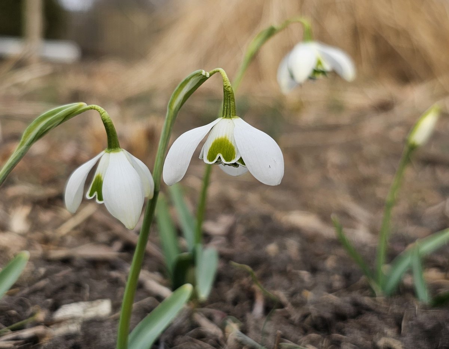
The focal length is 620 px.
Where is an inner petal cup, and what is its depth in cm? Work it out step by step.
Position in the image: (221, 143)
Edge pixels: (214, 163), (226, 118)
Size in the image = √((226 − 214)² + (163 − 118)²) = 47 px
True size ≈ 1.2 cm
Distance from the camera = focal length × true size ÷ size in the image = 620 × 1.2 ÷ 47 = 15.8 cm
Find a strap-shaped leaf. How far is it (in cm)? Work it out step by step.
Position in the image: (166, 233)
Edge pixels: (160, 194), (172, 276)
Size in the image = √((172 − 160)² + (276 − 194)²) = 83 px
True size ≈ 3.0 cm
Distance from the camera = focal length × true size ÷ size in the image = 620 × 3.0 ÷ 83 = 22.4 cm
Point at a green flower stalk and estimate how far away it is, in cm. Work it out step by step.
Position in the image: (410, 148)
Edge pixels: (377, 281), (431, 106)
Size in the image = √((431 − 377)² + (281 − 106)²) = 183 px
True size ≈ 6.5 cm
Distance from the camera = focal length × true size ÷ size in the image = 620 × 6.5 ÷ 183 = 22.0 cm
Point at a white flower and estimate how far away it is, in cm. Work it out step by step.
Position in the image: (227, 151)
Edge pixels: (168, 150), (282, 154)
Size in the image = √((282 − 168)² + (154 − 150)²) = 114 px
True size ≈ 2.8 cm
Distance from the camera = focal length × true size ÷ size in the image = 620 × 2.8 ÷ 114 = 15.2 cm
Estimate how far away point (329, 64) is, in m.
0.239
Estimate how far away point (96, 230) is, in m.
0.265
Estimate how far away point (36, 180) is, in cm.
30.1
